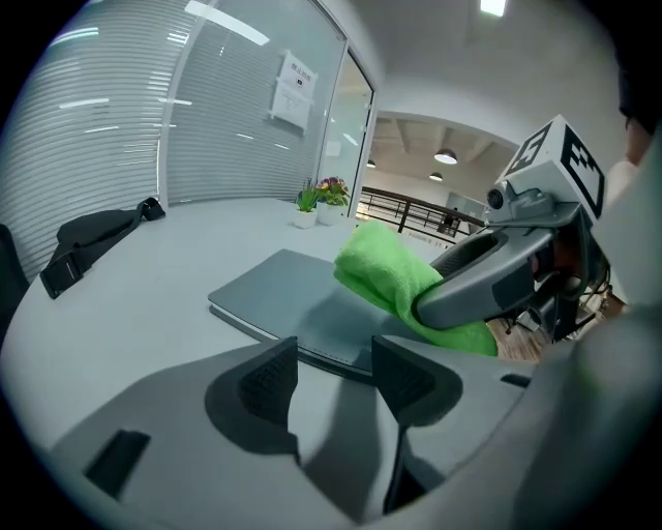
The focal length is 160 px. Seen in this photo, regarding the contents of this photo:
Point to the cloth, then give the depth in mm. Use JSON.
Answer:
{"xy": [398, 281], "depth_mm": 88}

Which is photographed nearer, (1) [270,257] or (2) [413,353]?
(2) [413,353]

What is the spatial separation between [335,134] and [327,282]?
65.98 inches

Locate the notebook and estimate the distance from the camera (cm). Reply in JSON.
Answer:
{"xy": [291, 301], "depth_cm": 14.5}

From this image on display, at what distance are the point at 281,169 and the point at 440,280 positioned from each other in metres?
1.096

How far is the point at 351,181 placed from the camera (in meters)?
1.911

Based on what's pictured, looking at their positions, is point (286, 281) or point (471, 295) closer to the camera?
point (471, 295)

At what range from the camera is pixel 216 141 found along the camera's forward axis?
0.508 m

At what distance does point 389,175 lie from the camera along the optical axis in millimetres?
3681

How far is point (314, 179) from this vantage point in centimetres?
122.5

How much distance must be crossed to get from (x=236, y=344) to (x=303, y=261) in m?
0.141

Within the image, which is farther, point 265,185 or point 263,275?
point 265,185

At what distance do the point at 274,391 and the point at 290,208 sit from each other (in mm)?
677

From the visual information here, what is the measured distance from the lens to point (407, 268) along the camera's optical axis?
90 millimetres

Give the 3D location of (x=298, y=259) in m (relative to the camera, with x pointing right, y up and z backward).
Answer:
(-0.050, 0.004, -0.226)

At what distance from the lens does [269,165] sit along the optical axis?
31.98 inches

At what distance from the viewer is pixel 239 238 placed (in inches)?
11.32

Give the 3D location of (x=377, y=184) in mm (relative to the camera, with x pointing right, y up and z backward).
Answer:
(1205, 2084, -3856)

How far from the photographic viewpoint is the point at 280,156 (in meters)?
0.854
